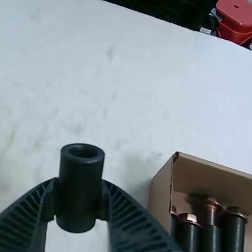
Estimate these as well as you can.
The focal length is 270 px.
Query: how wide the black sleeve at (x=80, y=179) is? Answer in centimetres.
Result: About 2.4cm across.
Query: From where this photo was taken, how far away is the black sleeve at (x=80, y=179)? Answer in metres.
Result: Roughly 0.120m.
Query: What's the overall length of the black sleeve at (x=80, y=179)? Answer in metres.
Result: Estimated 0.043m.
